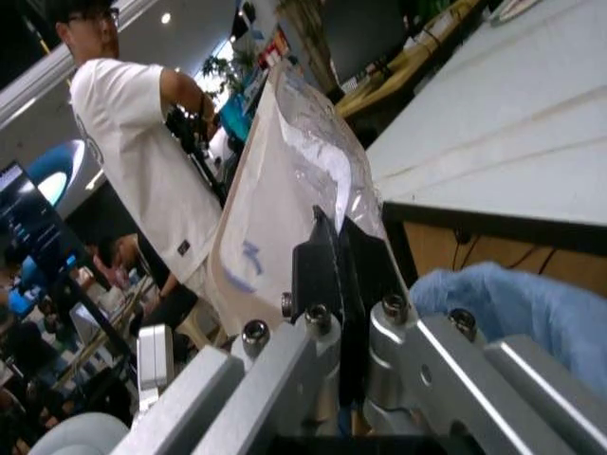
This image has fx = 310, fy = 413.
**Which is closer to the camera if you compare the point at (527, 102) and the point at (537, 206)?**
The point at (537, 206) is closer to the camera.

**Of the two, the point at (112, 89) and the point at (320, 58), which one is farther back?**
It's the point at (320, 58).

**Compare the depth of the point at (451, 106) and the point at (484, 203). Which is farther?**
The point at (451, 106).

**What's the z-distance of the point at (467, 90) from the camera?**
Roughly 0.653m.

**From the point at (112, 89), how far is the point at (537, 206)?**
About 1.158m.

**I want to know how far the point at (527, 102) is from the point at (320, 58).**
They're about 2.944m apart.

